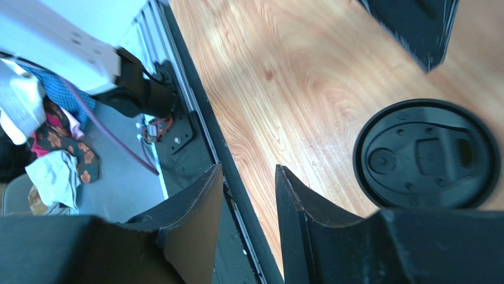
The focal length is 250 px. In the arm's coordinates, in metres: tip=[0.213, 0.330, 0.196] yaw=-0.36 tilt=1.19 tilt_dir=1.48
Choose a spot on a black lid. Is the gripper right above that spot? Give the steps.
Black lid: pixel (427, 155)
Going straight down, the gripper lands at: (336, 184)
Gap right in the picture ≈ 0.093 m
Gap up in the picture ≈ 0.024 m
Picture right, in the arm's axes = (cos(yaw), sin(yaw)) = (cos(-0.36), sin(-0.36)) = (0.936, -0.352)
Picture up, in the arm's axes = (-sin(yaw), cos(yaw)) = (0.352, 0.936)
Move = gap right × picture right + gap up × picture up = 0.093 × (0.936, -0.352) + 0.024 × (0.352, 0.936) = (0.095, -0.010) m
Goal = tip + move = (0.213, 0.330) + (0.095, -0.010) = (0.308, 0.320) m
Distance to move = √(0.095² + (-0.010)²) = 0.096 m
Lined up (within 0.02 m)? 0.096 ≥ 0.02, so no
